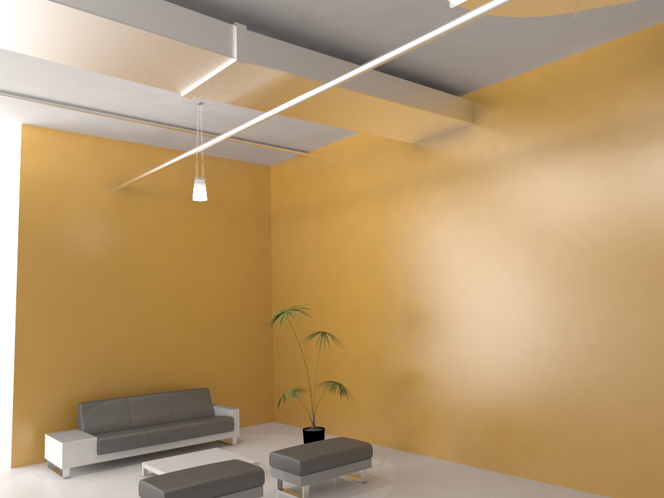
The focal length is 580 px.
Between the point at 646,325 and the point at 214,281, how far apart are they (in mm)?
6317

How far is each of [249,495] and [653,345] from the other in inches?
158

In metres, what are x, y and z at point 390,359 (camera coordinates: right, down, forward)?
(0.80, 1.52, 7.89)

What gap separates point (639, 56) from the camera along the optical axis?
5.57 metres

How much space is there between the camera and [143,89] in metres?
6.71

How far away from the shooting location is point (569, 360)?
596 cm

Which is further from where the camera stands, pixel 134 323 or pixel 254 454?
pixel 134 323

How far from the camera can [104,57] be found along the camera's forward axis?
4778mm

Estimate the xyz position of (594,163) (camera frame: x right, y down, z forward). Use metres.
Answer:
(2.67, -0.87, 5.86)

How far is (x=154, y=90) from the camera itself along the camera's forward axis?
6741mm

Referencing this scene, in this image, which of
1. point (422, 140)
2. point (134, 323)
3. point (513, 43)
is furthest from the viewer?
point (134, 323)

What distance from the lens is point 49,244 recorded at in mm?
7840

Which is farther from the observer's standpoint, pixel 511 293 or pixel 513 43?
pixel 511 293

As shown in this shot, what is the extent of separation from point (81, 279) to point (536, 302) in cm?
602

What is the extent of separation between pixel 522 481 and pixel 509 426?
0.58 metres

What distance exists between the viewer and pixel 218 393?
9258 mm

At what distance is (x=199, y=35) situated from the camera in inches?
183

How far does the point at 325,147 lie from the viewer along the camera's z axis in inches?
362

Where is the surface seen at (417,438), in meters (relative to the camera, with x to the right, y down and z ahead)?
(1.11, 2.46, 7.46)

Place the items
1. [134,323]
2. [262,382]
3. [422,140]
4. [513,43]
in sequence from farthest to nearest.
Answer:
[262,382], [134,323], [422,140], [513,43]

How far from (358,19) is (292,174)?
479 centimetres

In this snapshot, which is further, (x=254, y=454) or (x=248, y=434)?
(x=248, y=434)

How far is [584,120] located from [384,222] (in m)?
3.00
